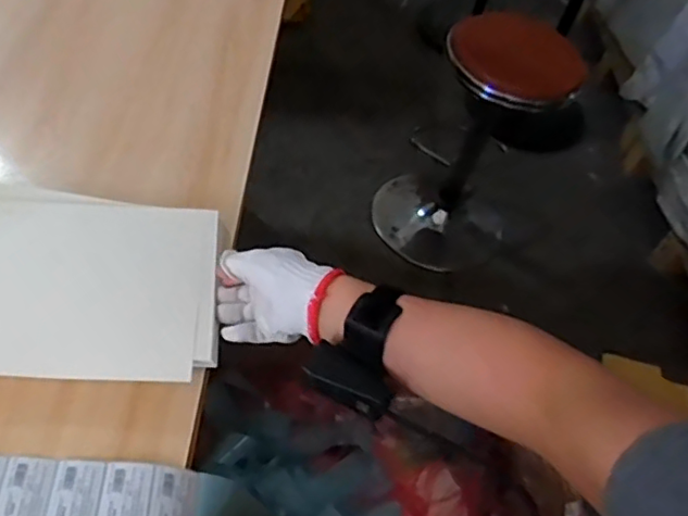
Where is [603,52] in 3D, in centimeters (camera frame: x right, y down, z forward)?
(94.0, -75.2, 254.2)

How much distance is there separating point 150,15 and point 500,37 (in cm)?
83.7

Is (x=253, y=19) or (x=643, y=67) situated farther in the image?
(x=643, y=67)

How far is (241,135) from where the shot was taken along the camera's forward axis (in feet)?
2.60

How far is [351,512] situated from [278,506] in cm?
11.2

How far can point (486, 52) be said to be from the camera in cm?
149.4

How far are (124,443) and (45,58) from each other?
21.99 inches

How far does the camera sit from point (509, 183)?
1889mm

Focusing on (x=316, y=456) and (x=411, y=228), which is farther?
(x=411, y=228)

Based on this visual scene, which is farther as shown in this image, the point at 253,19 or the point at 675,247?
the point at 675,247

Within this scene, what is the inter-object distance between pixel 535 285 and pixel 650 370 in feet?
1.31

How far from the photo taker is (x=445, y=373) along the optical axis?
0.47 m

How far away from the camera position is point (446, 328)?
0.48m

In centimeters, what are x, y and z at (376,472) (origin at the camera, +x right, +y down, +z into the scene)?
(5.4, 38.1, 113.4)

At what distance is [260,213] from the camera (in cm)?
191.8

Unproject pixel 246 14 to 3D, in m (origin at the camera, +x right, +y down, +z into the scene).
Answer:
(-0.153, -0.370, 0.984)

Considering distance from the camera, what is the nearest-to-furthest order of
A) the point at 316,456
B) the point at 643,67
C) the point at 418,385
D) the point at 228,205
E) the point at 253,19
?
the point at 418,385
the point at 228,205
the point at 253,19
the point at 316,456
the point at 643,67

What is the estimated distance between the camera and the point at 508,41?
4.897ft

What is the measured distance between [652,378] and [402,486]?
801mm

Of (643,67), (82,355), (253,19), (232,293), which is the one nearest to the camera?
(82,355)

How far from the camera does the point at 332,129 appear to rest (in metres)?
2.02

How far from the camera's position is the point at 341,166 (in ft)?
6.43

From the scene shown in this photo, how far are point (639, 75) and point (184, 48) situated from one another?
5.769ft
